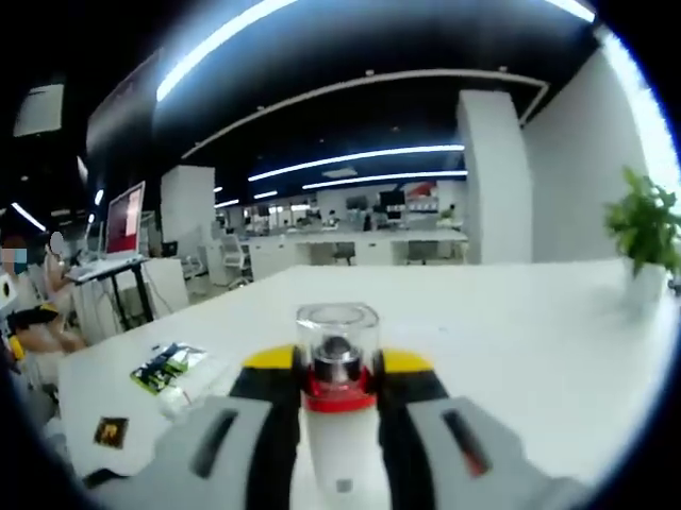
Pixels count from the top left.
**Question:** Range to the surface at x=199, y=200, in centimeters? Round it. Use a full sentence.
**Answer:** From where the picture was taken, the surface at x=199, y=200 is about 416 centimetres away.

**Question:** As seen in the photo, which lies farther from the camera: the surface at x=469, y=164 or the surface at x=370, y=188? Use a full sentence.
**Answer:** Measured from the camera, the farther of the surface at x=469, y=164 and the surface at x=370, y=188 is the surface at x=370, y=188.

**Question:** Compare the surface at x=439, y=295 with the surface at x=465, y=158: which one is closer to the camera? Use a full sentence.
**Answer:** Looking at the surface at x=439, y=295 and the surface at x=465, y=158, what sits nearer the lens is the surface at x=439, y=295.

